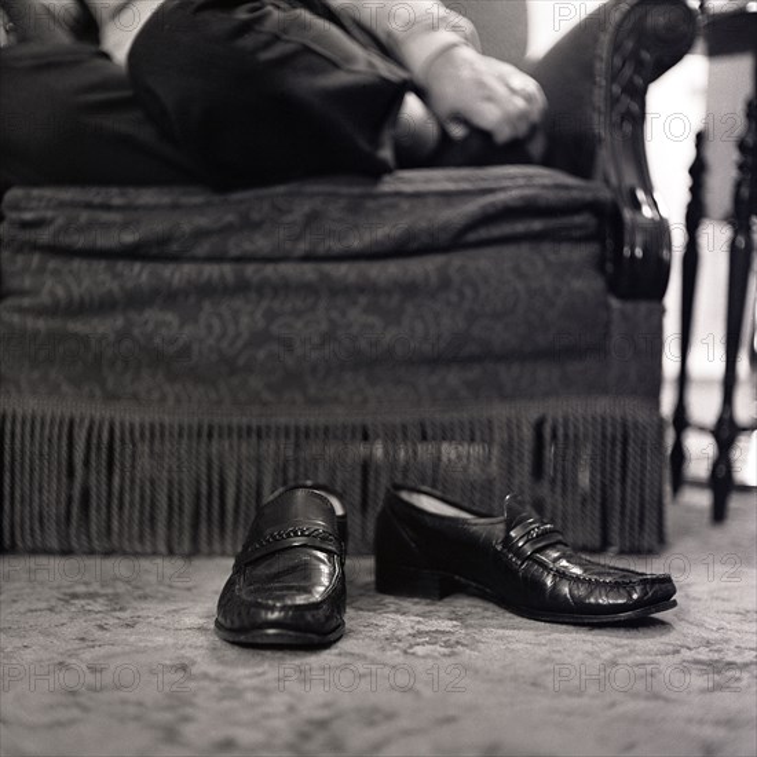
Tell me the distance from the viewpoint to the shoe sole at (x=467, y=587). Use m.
1.34 m
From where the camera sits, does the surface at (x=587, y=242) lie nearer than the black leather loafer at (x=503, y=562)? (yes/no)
no
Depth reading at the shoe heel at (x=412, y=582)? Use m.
1.35 m
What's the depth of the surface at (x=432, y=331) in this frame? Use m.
1.47 m
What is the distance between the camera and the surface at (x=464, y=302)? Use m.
1.47 m
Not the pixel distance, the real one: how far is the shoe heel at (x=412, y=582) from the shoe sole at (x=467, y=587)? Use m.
0.05 m
